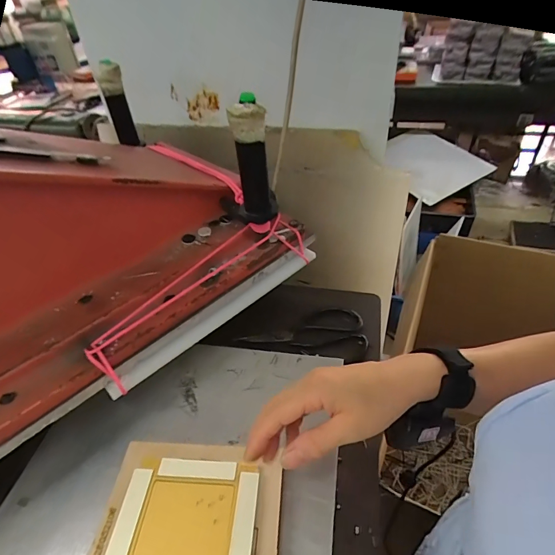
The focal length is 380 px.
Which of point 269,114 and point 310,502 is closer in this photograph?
point 310,502

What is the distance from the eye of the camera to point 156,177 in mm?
545

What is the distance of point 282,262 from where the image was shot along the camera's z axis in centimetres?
51.2

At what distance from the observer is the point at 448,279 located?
125.4cm

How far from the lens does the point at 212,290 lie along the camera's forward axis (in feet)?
1.474

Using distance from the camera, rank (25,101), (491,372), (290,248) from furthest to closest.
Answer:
1. (25,101)
2. (290,248)
3. (491,372)

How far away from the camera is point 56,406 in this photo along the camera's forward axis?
0.361m

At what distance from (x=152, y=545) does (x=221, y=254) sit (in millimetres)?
303

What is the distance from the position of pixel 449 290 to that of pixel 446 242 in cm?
17.3

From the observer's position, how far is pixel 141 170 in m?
0.548

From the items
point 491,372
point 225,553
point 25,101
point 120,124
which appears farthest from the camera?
point 25,101

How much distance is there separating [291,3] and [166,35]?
10.44 inches

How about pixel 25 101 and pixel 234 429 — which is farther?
pixel 25 101

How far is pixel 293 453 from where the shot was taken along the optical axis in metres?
0.302

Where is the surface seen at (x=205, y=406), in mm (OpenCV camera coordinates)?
(-84, 149, 438)

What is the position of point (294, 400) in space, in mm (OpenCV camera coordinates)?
(14, 100, 308)

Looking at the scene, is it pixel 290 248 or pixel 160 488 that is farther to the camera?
pixel 290 248

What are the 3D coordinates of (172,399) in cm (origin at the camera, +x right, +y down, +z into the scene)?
(-12.4, 14.4, 44.6)

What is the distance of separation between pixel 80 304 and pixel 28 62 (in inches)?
88.48

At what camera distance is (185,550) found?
1.025 feet

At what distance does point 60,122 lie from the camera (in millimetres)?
986

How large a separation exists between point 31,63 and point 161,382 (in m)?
2.303

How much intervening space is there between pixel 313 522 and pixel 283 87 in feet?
1.773
